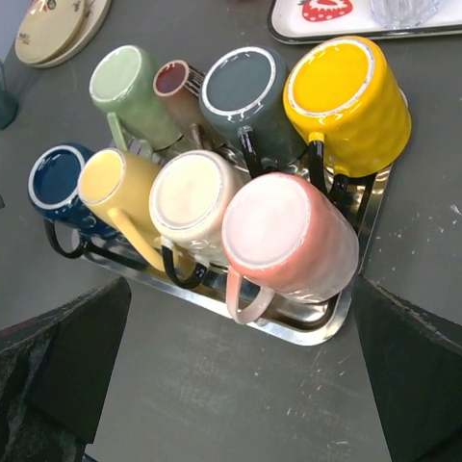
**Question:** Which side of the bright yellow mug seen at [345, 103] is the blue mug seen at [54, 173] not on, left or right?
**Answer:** right

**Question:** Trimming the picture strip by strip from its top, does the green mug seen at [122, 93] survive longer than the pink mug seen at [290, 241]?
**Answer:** no

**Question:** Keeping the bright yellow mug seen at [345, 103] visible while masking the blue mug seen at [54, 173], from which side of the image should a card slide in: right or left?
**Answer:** left

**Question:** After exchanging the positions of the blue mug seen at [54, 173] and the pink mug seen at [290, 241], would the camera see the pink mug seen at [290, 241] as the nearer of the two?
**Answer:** no

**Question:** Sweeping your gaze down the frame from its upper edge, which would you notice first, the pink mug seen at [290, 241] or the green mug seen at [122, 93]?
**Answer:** the green mug

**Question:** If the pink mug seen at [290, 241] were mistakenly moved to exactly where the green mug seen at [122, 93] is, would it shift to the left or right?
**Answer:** left

